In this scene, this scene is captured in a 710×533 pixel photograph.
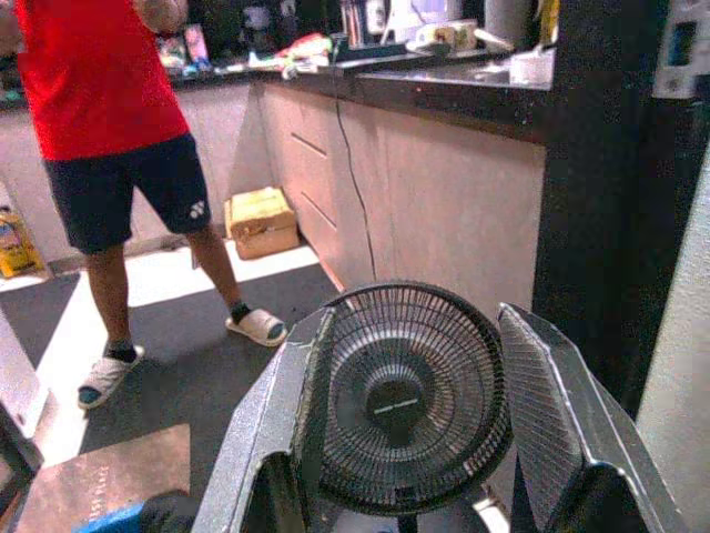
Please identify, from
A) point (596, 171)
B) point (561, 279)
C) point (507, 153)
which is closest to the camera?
point (596, 171)

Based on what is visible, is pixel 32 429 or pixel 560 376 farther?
pixel 32 429

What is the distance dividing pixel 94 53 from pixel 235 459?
1.243 m

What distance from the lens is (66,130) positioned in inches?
42.45

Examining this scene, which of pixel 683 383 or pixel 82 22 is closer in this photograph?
pixel 683 383

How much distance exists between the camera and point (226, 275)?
1.470m

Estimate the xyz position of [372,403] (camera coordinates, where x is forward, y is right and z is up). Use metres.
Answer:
(0.614, 0.019, -0.186)

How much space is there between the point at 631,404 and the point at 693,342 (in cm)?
8.9

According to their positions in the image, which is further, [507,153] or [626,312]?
[507,153]

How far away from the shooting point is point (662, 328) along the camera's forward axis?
41.2 cm

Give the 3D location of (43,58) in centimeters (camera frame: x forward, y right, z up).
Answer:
(101.4, -70.7, 46.9)

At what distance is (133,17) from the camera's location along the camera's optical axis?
1.056 meters

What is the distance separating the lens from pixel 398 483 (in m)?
0.605

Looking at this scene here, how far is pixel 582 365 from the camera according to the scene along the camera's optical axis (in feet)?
0.262

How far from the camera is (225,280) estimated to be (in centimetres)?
147.4

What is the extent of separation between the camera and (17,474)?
106.3cm

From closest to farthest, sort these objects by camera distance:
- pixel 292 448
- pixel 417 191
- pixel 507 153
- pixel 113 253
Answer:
1. pixel 292 448
2. pixel 507 153
3. pixel 417 191
4. pixel 113 253

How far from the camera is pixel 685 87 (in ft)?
1.042

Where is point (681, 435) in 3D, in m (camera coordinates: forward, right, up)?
(0.466, 0.335, -0.175)

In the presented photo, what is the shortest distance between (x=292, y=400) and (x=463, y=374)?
56.3 cm

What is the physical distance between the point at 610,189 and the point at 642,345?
0.498ft

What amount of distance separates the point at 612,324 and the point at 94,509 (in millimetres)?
1123

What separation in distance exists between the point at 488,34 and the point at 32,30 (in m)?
1.103
